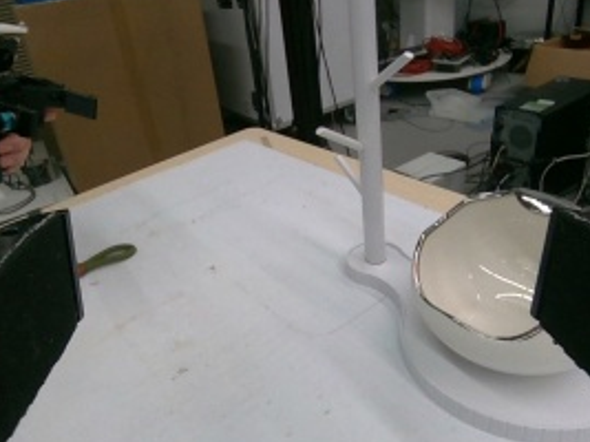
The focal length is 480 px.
> Give a pixel on the bowl, and its distance along the optical axis in metres.
(x=482, y=283), 0.39 m
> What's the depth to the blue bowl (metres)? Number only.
not found
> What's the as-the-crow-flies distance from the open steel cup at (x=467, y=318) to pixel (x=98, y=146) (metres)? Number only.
no open steel cup in view
> Which of the two, pixel (x=111, y=151) or pixel (x=350, y=323), is further from the camera?
pixel (x=111, y=151)
> Say the depth of pixel (x=405, y=34). I need it in metres. Number only.
3.37
